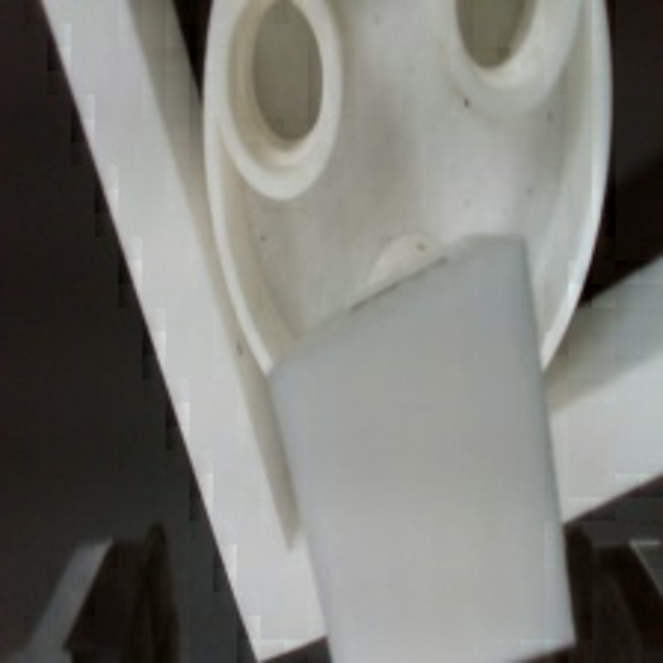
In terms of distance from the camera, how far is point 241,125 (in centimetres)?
12.4

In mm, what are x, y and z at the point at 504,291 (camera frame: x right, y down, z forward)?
(22, -3, 62)

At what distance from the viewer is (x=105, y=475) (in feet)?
0.592

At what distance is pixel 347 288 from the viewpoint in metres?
0.147

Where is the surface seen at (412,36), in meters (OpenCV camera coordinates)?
(0.022, -0.046, 0.132)

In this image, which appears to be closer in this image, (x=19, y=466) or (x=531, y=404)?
(x=531, y=404)

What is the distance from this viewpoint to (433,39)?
13.2cm

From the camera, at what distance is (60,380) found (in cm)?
17.4

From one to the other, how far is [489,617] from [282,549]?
3.39 inches

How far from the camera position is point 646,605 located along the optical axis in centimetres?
7.2

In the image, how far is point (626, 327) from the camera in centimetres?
13.1

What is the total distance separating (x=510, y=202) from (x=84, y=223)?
0.459 ft

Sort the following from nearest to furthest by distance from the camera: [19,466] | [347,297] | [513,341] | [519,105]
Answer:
[513,341] → [519,105] → [347,297] → [19,466]

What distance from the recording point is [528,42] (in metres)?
0.120

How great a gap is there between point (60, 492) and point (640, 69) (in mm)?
219

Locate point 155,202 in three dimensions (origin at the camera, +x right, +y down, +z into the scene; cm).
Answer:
(-4.9, -1.9, 12.7)

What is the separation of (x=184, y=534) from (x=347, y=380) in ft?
0.453

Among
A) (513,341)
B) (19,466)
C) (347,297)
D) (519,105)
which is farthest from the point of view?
(19,466)

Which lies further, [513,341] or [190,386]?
[190,386]

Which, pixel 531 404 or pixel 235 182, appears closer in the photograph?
pixel 531 404

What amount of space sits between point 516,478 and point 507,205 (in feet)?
0.273

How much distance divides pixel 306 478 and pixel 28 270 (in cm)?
14.5

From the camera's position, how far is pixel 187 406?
0.138 m
